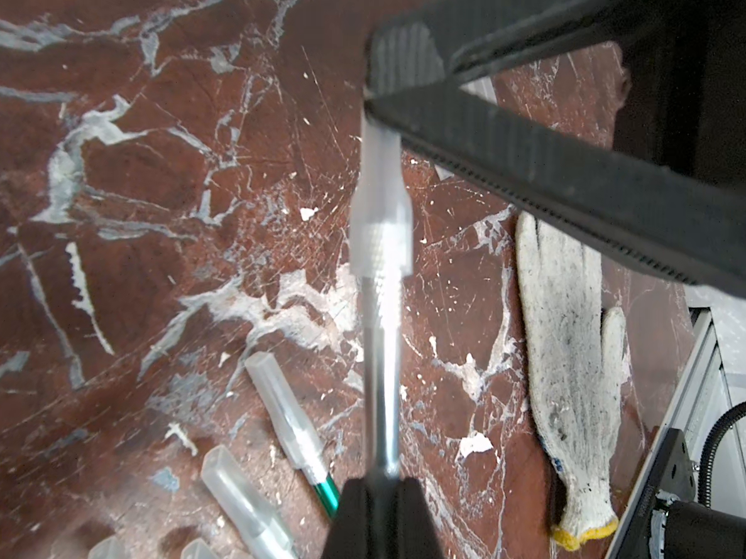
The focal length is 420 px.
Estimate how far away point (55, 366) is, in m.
0.115
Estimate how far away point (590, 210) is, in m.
0.067
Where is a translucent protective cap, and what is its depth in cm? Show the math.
Location: (298, 436)
Edge pixels: (256, 353), (320, 482)
Span in the image = sqrt((320 - 256)^2 + (482 - 353)^2) = 144 px
Real span: about 5.1 cm
Depth = focal length * real span / span in the image = 420 * 5.1 / 144 = 14.9 cm
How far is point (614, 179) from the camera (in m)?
0.066
